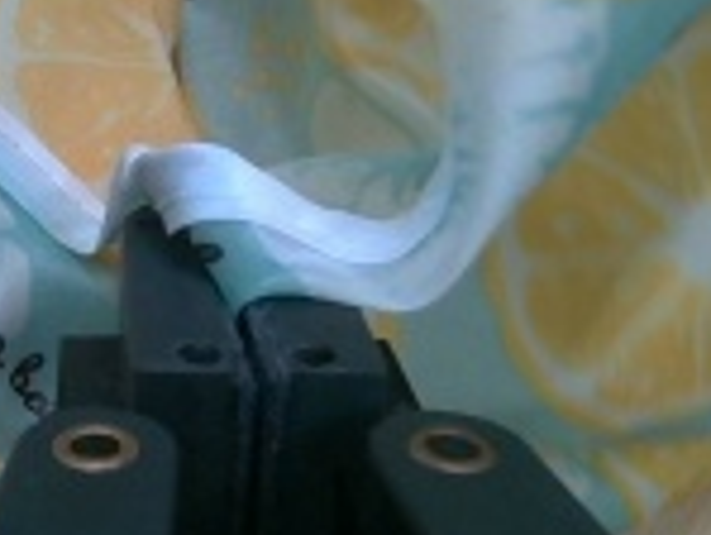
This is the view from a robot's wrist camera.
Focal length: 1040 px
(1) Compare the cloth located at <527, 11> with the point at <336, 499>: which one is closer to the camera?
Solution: point at <336, 499>
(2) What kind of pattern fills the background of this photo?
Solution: The background is a pale teal print with large orange and yellow citrus slices.
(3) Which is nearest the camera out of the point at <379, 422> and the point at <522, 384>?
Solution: point at <379, 422>
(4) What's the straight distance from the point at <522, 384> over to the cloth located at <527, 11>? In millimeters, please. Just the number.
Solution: 42
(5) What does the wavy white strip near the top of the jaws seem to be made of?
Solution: Fabric
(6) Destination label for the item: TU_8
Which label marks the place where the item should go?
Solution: TU_8
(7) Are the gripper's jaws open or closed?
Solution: The jaws are closed, or very nearly so.
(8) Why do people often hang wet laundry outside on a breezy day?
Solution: Moving air carries moisture away, so the laundry dries faster.
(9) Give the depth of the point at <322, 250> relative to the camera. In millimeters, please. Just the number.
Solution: 99
